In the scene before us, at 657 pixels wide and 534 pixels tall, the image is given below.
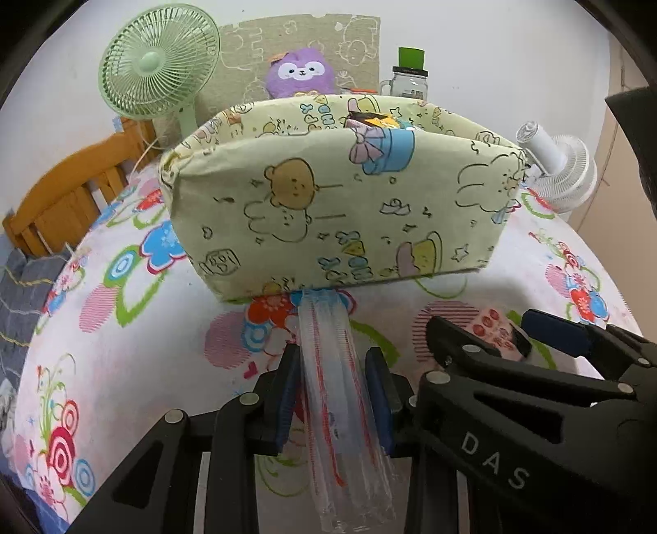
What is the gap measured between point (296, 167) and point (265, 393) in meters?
0.083

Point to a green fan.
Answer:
(159, 61)

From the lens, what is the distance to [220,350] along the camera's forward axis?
135 millimetres

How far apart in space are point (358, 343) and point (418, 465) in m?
0.090

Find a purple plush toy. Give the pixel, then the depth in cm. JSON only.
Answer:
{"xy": [302, 73], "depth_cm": 35.0}

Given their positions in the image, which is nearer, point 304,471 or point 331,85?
point 304,471

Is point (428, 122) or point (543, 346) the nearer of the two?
point (543, 346)

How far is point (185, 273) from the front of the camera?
177 mm

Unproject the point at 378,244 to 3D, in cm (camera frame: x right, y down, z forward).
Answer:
(2.5, -2.3, 13.1)

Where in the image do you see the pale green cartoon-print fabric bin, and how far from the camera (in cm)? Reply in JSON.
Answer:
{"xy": [329, 206], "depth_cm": 10.7}

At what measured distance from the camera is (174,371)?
12.5 centimetres

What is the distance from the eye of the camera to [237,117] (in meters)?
0.175

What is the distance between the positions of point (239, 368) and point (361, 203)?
0.350ft

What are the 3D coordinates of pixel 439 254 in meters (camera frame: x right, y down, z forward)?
(0.066, -0.020, 0.144)

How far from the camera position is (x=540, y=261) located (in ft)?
0.582

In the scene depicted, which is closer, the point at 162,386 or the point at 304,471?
the point at 304,471

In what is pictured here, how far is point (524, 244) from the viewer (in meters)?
0.192

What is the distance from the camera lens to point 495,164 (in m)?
0.097

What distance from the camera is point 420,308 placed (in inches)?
5.95

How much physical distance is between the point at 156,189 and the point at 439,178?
15.24 inches
